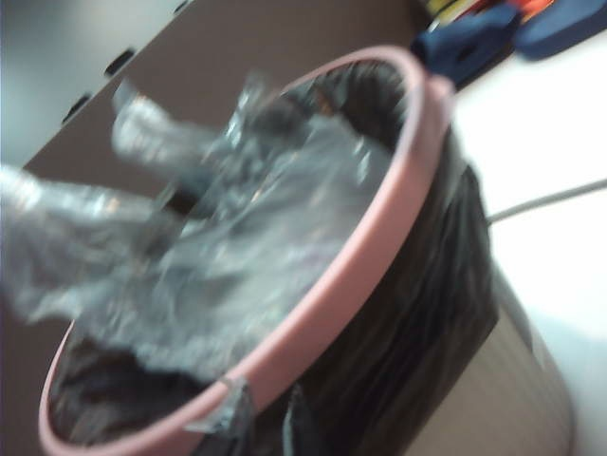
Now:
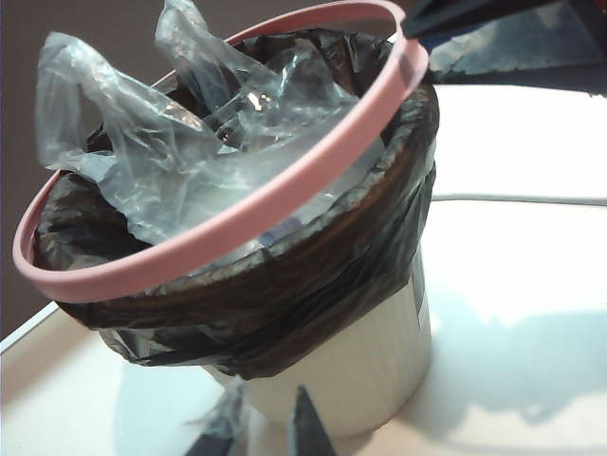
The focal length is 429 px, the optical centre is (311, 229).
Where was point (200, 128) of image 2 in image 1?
[148, 216]
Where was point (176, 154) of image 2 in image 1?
[131, 257]
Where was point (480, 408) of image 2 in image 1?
out of view
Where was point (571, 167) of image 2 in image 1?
out of view
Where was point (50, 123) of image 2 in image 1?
[14, 272]
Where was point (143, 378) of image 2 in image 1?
out of view
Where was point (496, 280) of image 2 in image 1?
out of view
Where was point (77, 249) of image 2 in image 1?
[88, 403]
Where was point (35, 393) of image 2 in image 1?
out of view
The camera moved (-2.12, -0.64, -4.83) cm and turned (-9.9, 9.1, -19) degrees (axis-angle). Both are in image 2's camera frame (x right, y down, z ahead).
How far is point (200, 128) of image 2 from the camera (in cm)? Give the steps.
Same point in image 1: (148, 216)
Lens distortion: small
With the camera's turn undone = (148, 216) rotated by (9.9, -9.1, 19) degrees = (86, 67)
Parallax in x = 86 - 200 = -114 px
Pixels from centre = 86 - 311 = -225 px
Depth = (focal length * move right - pixels from centre * move ahead) / parallax = (429 * (-2.12) - (-225) * (-4.83)) / (-114) = (-909.48 - 1086.75) / (-114) = -1996.23 / (-114) = 17.5 cm
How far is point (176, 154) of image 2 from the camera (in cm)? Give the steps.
Same point in image 1: (131, 257)
Lens distortion: small
With the camera's turn undone = (131, 257) rotated by (9.9, -9.1, 19) degrees = (55, 104)
Parallax in x = 55 - 176 = -121 px
Pixels from centre = 55 - 311 = -256 px
Depth = (focal length * move right - pixels from centre * move ahead) / parallax = (429 * (-2.12) - (-256) * (-4.83)) / (-121) = (-909.48 - 1236.48) / (-121) = -2145.96 / (-121) = 17.7 cm
